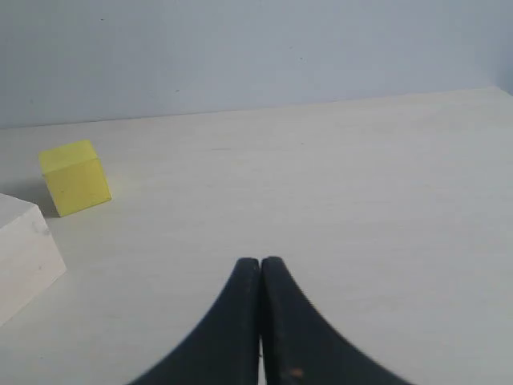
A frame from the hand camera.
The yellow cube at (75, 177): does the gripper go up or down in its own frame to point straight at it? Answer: down
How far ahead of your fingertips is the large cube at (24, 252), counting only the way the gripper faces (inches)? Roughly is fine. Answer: 8 inches
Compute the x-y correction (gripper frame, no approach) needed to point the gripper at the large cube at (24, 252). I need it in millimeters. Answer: 200 millimeters left, 108 millimeters down
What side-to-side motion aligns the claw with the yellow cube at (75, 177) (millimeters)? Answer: 202 millimeters left
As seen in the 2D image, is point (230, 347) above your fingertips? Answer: no
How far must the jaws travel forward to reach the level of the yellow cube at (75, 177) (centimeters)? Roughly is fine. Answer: 33 centimeters
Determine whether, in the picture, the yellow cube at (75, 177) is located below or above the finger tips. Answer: above
